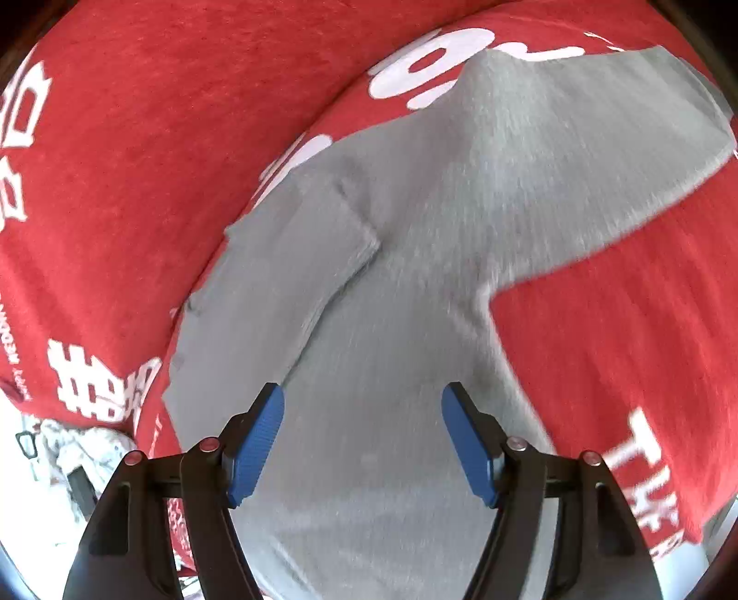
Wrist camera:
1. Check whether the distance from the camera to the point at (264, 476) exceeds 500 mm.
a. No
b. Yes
a
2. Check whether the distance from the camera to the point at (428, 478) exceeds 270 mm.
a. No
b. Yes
a
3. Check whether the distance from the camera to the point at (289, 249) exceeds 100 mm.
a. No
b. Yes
b
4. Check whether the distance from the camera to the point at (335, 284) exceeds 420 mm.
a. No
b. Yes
a
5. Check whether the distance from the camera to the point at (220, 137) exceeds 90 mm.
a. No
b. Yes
b
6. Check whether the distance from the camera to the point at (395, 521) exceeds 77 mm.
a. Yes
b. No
a
